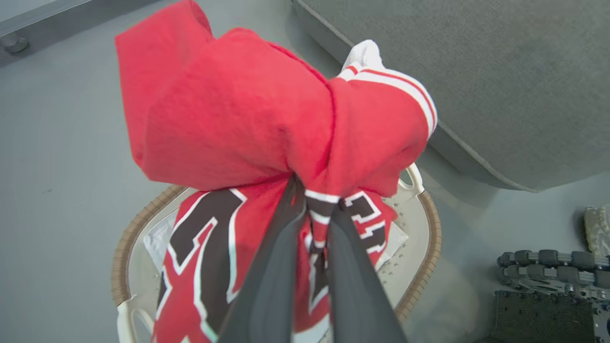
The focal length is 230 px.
Depth estimate for the surface at 95,98, please. In centimetres, please. Return JSON. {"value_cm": 36.8}
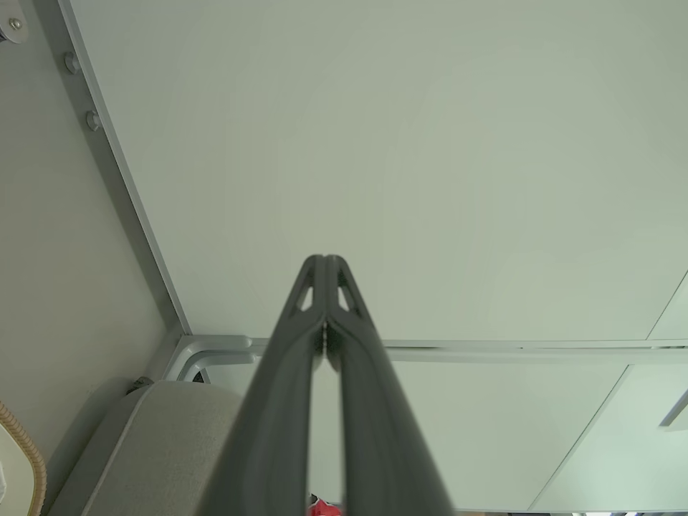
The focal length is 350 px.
Depth estimate for the wall panel at pixel 428,144, please. In centimetres, please. Return JSON. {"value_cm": 57.7}
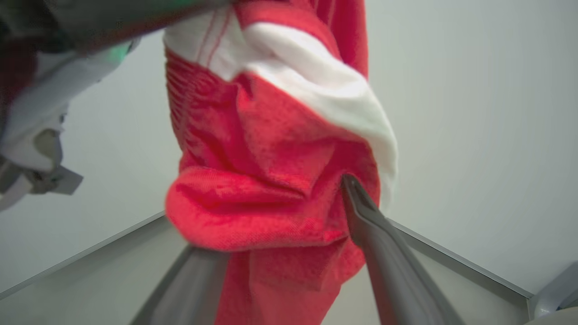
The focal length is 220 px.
Depth estimate for the surface at 143,180, please. In centimetres, please. Return JSON. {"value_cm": 60.9}
